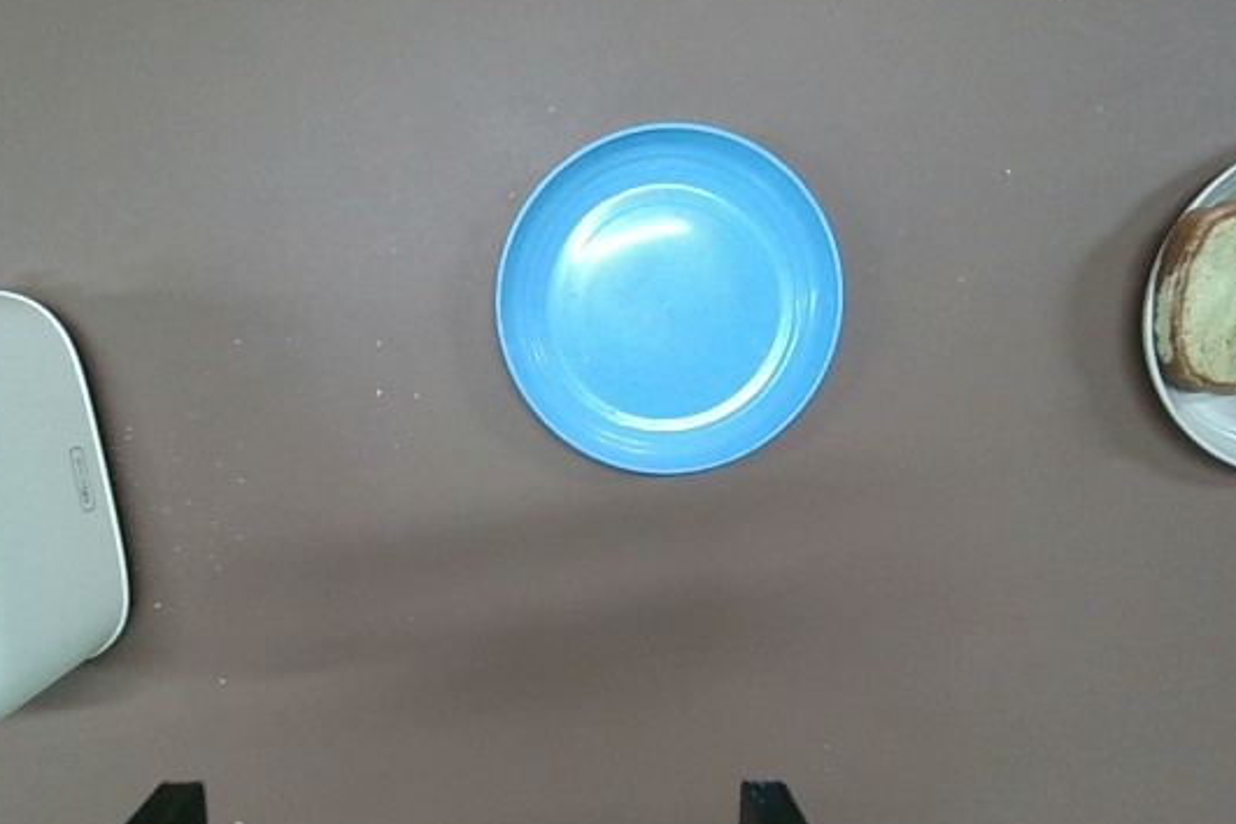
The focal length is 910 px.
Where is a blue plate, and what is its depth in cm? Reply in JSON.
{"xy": [669, 296], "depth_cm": 53.0}
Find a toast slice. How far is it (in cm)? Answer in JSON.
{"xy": [1211, 334], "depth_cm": 50.4}
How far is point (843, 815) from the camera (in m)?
0.59
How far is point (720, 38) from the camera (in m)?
0.52
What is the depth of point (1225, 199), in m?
0.51
